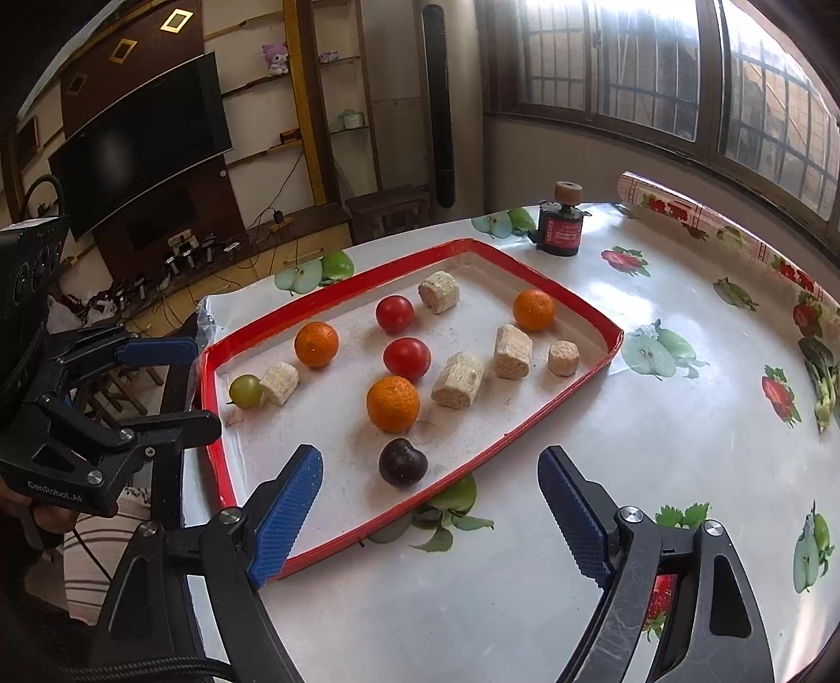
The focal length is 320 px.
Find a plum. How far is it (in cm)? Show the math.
Location: (403, 463)
Edges: (382, 449), (420, 481)
Size in pixels = sqrt((420 - 382)**2 + (481 - 449)**2) = 50 px
Actual size ~ 2.8 cm
Depth = focal length * actual size / size in pixels = 320 * 2.8 / 50 = 17.9 cm
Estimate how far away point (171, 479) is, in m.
0.18
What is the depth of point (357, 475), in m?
0.19
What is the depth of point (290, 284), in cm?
33.6
